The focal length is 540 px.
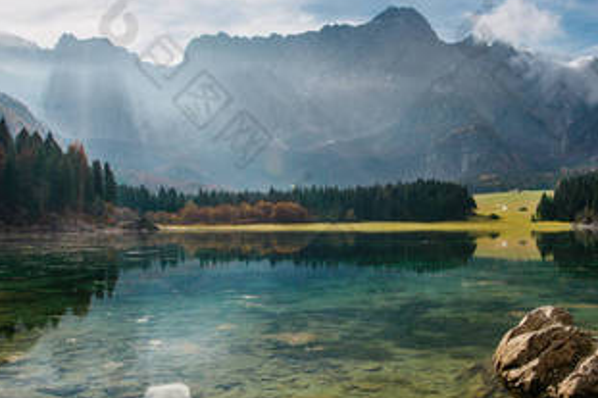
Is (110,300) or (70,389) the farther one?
(110,300)

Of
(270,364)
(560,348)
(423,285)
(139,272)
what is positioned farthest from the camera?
(139,272)

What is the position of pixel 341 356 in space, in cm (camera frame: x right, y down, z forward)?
(174, 638, 2086)

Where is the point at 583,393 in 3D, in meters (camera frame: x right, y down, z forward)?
(8.29, 5.68, 14.35)

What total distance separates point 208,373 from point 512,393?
33.5ft

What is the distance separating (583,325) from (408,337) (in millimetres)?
9059

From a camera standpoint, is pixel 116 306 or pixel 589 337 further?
pixel 116 306

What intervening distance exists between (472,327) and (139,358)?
15.7 metres

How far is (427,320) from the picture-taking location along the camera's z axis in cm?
2836

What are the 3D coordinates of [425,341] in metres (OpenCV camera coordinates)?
(5.81, 6.54, 23.37)

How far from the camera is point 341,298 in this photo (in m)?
36.9

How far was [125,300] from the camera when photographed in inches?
1424

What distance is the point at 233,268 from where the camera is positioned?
60.2m

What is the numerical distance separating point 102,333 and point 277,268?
3468 centimetres

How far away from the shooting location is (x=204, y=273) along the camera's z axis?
54.0 m

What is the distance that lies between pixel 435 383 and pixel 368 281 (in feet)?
96.5

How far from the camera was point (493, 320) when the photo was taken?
90.4 ft

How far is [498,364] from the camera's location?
1773 centimetres

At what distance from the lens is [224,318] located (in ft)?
97.9

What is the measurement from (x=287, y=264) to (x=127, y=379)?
151 feet

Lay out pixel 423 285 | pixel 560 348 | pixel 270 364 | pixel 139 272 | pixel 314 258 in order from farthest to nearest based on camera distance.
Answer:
pixel 314 258, pixel 139 272, pixel 423 285, pixel 270 364, pixel 560 348

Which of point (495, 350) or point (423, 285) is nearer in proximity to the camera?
point (495, 350)

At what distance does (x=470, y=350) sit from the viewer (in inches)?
835
